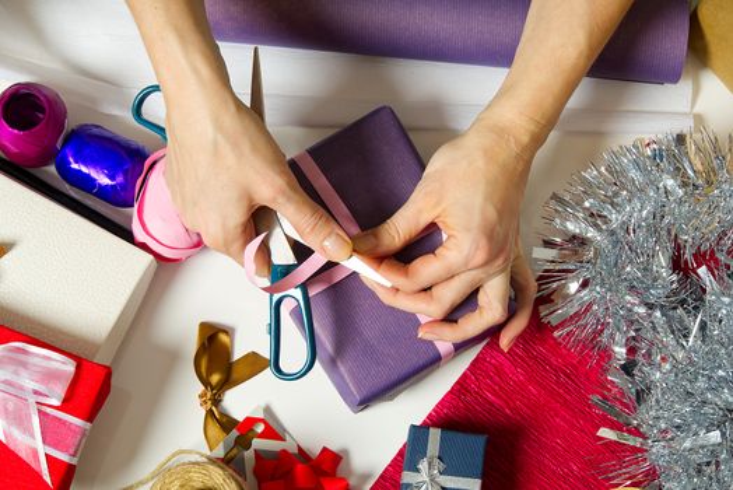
Quick one: depth of the scissors at pixel (274,244)? [cm] Just the number. 78.8
How far is the pink ribbon at pixel (321,261) from where the picture was taken? [cm] Just the number. 79.1
From where this photo was taken, how far away is the point at (11,182)? [cm] Just the number. 84.0
What distance is the purple wrapped gift box at pixel (349,305) from the camera at? [cm] Just the number. 83.6
What's the range from the camera to the gold ribbon bow at pixel (220,378)? [cm] Just the number. 85.1
Camera-to-point at (674,153) range? [cm] Just the number. 82.7
How far back from the lens is the point at (209,146)? [cm] Just the number. 75.7
